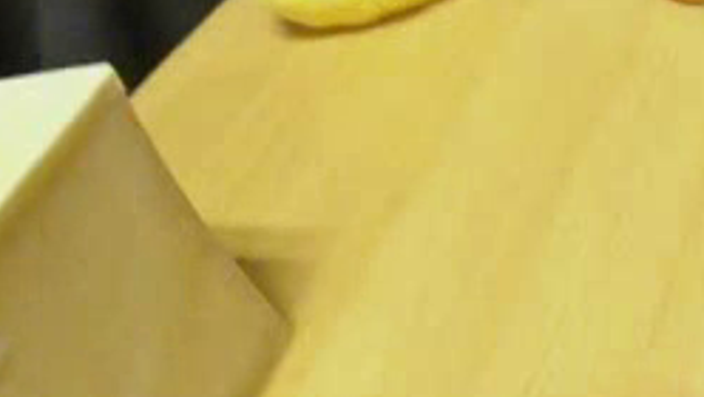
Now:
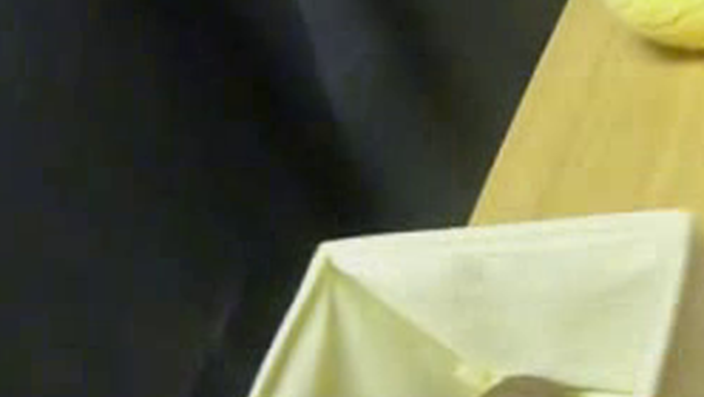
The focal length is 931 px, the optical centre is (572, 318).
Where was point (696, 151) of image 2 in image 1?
[272, 110]
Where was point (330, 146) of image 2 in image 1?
hidden
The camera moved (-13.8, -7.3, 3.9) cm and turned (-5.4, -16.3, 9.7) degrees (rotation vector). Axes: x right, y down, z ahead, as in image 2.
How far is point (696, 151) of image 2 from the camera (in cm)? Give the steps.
Match in image 1: (272, 110)
Lens distortion: too large to triangulate
Depth ≈ 55.4 cm
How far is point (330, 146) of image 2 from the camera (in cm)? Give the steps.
Match in image 1: hidden, so can't triangulate
Depth ≈ 100.9 cm
